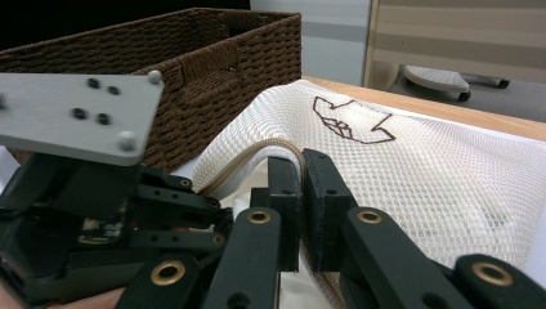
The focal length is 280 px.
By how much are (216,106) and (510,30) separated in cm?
124.7

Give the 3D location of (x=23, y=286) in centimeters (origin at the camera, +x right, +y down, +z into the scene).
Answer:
(-9.3, 4.9, 10.4)

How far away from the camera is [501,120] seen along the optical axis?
0.371 m

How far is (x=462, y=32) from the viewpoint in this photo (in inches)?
44.13

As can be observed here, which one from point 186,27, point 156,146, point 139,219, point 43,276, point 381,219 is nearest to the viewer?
point 381,219

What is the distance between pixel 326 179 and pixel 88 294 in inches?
4.41

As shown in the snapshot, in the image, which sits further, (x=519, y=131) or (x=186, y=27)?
(x=186, y=27)

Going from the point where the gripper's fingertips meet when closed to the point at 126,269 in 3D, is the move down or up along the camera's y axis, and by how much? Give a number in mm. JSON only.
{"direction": "down", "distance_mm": 44}

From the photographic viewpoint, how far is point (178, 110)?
30.4 cm

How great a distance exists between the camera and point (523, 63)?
42.11 inches

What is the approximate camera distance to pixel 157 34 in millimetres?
511

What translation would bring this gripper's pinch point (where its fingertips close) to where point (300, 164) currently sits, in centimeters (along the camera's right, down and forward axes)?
(0.1, -0.3, -1.5)

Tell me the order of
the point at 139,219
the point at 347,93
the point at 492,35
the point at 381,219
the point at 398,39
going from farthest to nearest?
the point at 398,39, the point at 492,35, the point at 347,93, the point at 139,219, the point at 381,219

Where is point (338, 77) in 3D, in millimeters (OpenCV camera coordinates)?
(350, -407, 1493)

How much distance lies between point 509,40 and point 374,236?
1.400 metres

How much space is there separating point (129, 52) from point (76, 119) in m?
0.460

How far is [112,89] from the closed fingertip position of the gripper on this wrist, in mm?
82

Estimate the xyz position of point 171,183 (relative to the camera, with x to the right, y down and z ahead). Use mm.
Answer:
(-63, 18, 175)

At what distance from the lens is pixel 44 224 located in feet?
0.364

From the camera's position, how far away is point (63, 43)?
41.1cm

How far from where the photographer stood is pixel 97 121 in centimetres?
9.8

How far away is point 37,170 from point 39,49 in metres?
0.409

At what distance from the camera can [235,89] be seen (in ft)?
1.183

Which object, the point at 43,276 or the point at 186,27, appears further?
the point at 186,27

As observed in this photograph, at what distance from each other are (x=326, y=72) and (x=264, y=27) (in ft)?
3.992

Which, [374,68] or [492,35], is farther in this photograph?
[374,68]

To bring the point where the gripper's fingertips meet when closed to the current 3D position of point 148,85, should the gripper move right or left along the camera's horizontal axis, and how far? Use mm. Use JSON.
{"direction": "left", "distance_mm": 66}
